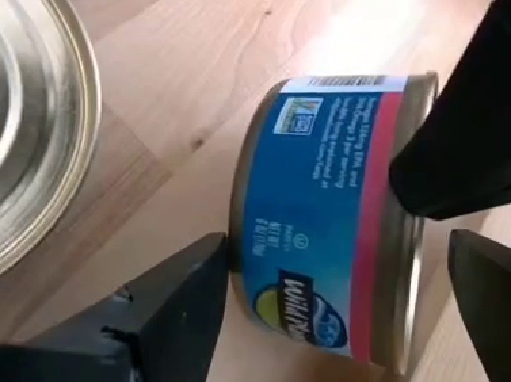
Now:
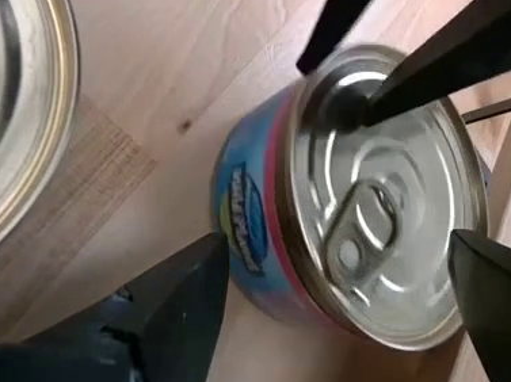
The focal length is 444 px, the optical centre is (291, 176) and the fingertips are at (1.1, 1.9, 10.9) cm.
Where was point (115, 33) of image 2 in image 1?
[136, 69]
